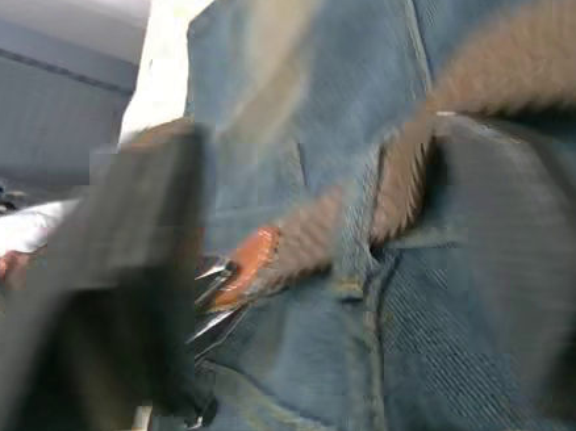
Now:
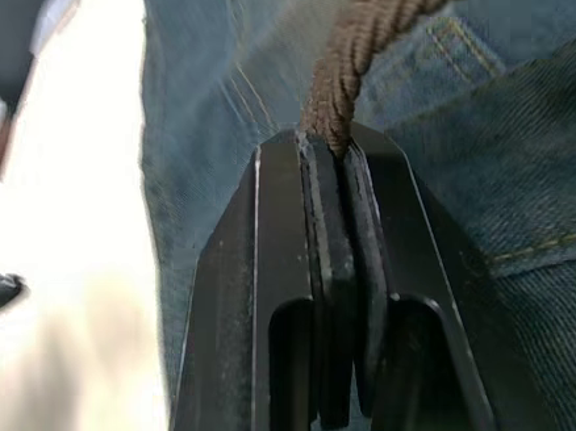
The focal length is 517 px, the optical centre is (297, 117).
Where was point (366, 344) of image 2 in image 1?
on the gripper
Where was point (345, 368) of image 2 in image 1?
on the gripper
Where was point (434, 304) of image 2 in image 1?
on the gripper
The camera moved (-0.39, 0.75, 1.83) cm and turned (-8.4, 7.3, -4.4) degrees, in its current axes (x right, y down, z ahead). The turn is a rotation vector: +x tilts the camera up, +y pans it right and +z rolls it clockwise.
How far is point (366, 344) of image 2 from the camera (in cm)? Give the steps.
In image 1: it moves with the camera, so can't triangulate
Estimated depth ≈ 6.1 cm
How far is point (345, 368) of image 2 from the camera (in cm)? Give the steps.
In image 1: it moves with the camera, so can't triangulate
Estimated depth ≈ 6.2 cm
